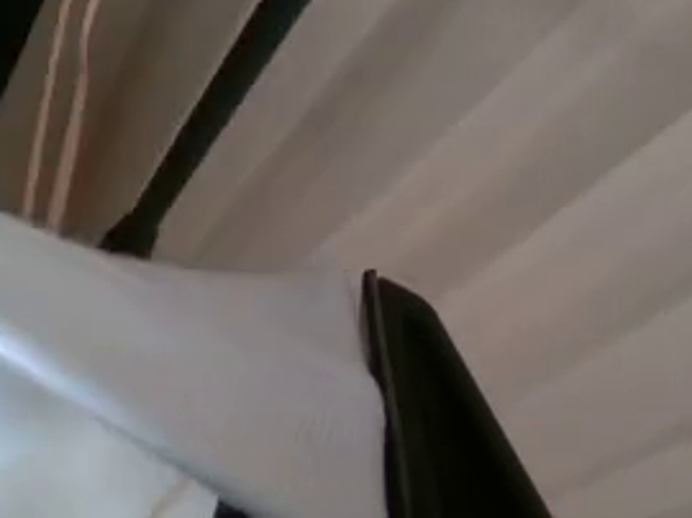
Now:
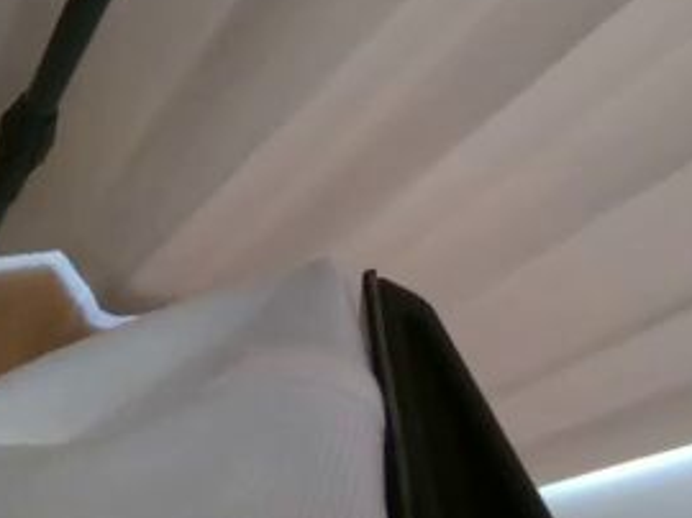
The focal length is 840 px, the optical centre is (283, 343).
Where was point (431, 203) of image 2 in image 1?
[480, 308]
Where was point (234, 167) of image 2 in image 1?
[290, 272]
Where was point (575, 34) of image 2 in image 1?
[621, 155]
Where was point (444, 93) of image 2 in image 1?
[494, 207]
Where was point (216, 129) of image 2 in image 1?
[273, 236]
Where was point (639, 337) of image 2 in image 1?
[686, 440]
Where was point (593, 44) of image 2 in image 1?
[638, 165]
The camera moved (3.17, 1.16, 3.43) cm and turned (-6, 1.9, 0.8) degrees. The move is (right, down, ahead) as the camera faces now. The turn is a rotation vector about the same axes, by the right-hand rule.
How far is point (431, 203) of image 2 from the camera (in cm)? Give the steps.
Match in image 1: (480, 308)
Lens distortion: small
Corrected for the turn = (480, 308) rotated by (6, -1.9, -0.8) degrees = (452, 217)
Shift in x = 452 - 431 = 21 px
Pixels from centre = 452 - 283 = 169 px
Depth = (focal length * move right - pixels from centre * move ahead) / shift = (840 * 3.17 - 169 * 3.43) / 21 = (2662.8 - 579.67) / 21 = 2083.13 / 21 = 99.2 cm
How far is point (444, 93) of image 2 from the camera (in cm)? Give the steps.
Match in image 1: (494, 207)
Lens distortion: small
Corrected for the turn = (494, 207) rotated by (6, -1.9, -0.8) degrees = (467, 113)
Shift in x = 467 - 444 = 23 px
Pixels from centre = 467 - 283 = 184 px
Depth = (focal length * move right - pixels from centre * move ahead) / shift = (840 * 3.17 - 184 * 3.43) / 23 = (2662.8 - 631.12) / 23 = 2031.68 / 23 = 88.3 cm
